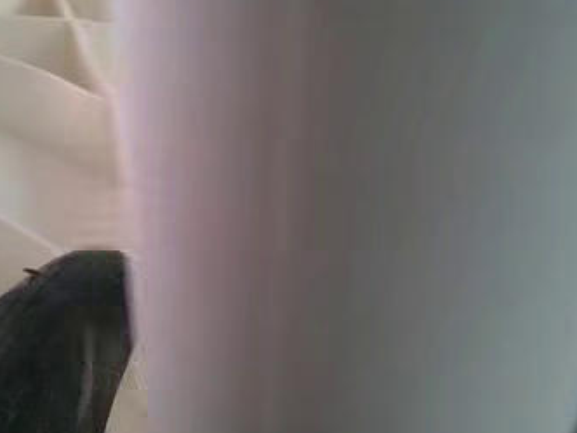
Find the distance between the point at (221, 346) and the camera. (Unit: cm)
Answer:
6.7 cm
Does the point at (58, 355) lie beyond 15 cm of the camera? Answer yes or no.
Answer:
no
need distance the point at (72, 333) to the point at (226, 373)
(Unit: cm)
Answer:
1.8 cm
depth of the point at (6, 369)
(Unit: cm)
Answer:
6.6 cm
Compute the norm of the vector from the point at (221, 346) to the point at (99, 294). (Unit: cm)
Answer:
1.8 cm
